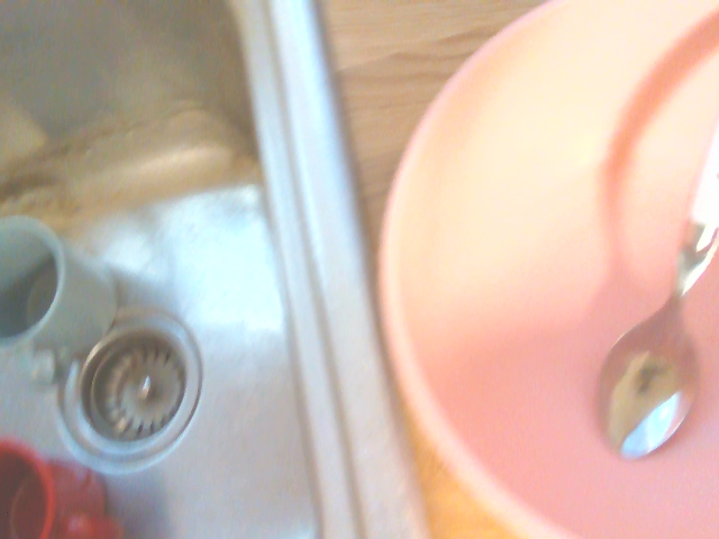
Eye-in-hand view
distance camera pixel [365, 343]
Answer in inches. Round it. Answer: Around 12 in.
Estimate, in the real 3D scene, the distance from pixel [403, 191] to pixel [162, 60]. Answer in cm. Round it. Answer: Somewhere around 29 cm.
